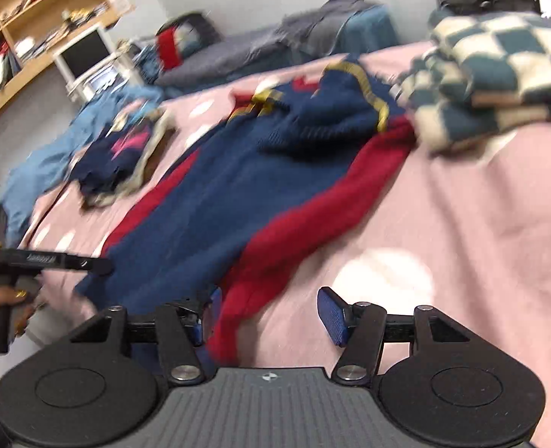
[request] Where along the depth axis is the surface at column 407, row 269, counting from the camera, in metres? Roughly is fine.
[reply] 0.18 m.
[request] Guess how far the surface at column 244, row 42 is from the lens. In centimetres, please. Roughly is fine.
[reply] 143 cm.
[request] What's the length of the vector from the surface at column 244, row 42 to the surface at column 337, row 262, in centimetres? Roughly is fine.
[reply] 167 cm.
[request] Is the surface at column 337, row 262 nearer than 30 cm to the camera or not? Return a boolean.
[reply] True
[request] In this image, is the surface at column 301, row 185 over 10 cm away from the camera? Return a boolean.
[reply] True
